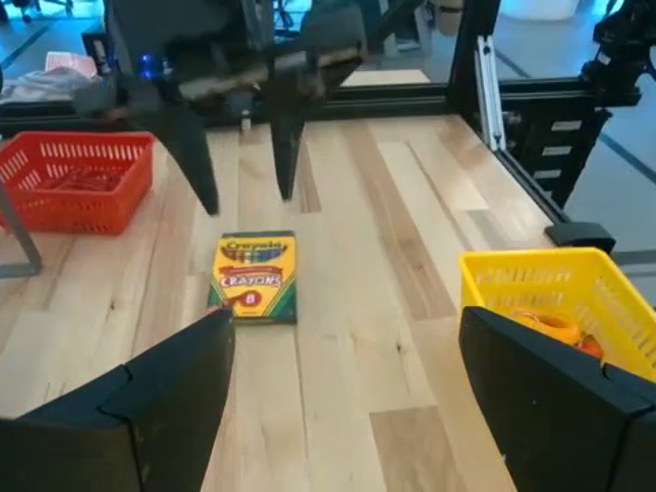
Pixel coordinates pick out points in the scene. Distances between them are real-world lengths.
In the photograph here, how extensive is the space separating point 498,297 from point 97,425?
0.33 m

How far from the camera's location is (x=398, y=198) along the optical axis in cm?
48.4

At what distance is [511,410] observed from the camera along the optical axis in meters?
0.09

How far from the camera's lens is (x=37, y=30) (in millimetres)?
3346

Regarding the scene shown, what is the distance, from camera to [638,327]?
0.29m

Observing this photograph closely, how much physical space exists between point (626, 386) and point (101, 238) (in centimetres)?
44.3

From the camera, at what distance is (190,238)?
1.394ft

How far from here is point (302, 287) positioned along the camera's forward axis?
1.241 feet

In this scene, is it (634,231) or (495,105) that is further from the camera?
(634,231)

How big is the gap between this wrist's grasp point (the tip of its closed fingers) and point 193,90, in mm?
202

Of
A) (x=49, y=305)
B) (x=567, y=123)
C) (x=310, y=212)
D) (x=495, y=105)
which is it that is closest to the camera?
(x=49, y=305)

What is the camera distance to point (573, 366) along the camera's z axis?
7.4 cm

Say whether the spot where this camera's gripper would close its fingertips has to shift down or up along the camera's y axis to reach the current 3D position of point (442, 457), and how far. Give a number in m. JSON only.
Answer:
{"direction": "down", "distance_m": 0.109}

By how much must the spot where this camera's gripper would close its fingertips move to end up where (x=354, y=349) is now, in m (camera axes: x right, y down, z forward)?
(0.013, 0.057, 0.221)

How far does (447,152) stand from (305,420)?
1.306ft

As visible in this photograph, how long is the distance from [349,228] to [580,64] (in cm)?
335.1

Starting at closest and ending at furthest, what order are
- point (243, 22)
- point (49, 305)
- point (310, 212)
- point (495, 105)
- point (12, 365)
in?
point (243, 22) < point (12, 365) < point (49, 305) < point (310, 212) < point (495, 105)

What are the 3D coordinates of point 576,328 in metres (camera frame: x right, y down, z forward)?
(0.169, 0.056, 0.305)

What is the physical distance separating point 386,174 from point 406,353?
0.25m

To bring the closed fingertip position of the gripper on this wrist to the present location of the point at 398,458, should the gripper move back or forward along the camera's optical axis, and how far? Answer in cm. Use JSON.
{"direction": "forward", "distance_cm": 16.0}

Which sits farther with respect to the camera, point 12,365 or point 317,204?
point 317,204

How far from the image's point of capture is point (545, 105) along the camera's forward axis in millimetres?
662

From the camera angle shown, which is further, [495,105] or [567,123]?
[567,123]

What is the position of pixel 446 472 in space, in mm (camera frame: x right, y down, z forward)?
(71, 135, 264)

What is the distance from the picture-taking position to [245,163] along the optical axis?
535 millimetres

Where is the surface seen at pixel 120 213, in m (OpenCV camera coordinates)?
(-0.196, -0.030, 0.410)

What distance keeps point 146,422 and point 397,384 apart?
270 mm
